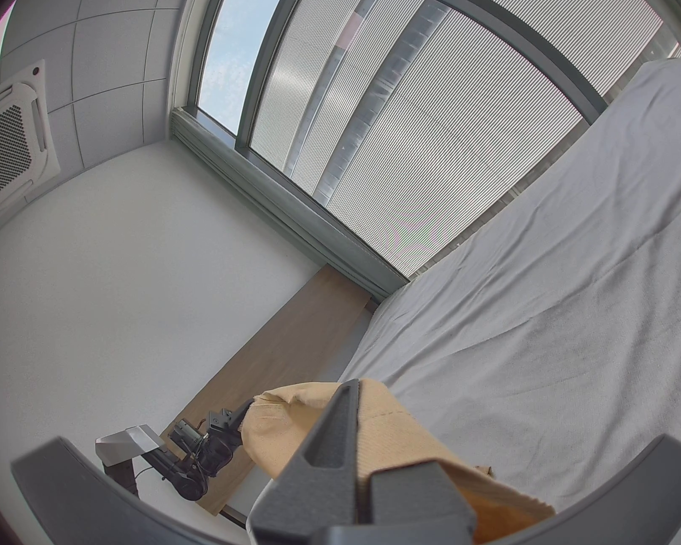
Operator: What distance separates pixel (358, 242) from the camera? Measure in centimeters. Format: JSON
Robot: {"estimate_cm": 144.6}
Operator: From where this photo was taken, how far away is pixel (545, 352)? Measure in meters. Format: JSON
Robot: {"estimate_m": 0.248}
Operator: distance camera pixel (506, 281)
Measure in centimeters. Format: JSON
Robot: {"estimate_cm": 46.6}
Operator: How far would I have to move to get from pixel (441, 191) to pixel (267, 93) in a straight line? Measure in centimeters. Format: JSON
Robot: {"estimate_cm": 132.7}
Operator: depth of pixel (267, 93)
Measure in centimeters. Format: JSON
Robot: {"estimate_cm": 121.3}
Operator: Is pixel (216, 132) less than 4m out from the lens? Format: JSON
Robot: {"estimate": true}
